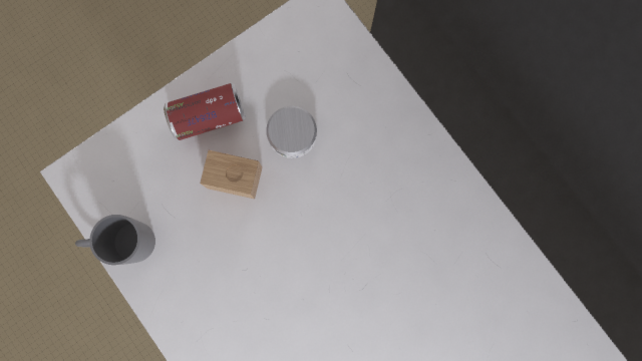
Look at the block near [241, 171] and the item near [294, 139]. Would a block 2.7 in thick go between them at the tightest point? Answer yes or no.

No.

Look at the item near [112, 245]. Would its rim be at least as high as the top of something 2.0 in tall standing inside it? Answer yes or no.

Yes.

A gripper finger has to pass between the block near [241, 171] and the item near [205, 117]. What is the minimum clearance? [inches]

1.5 in.

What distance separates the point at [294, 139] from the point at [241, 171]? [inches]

4.1 in.

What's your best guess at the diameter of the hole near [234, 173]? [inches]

1.1 in.

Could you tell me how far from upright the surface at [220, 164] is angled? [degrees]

90 degrees.

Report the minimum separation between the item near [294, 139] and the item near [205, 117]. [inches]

1.5 in.

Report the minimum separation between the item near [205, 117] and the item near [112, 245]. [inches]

5.8 in.

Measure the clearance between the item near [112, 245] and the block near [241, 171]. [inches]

4.4 in.

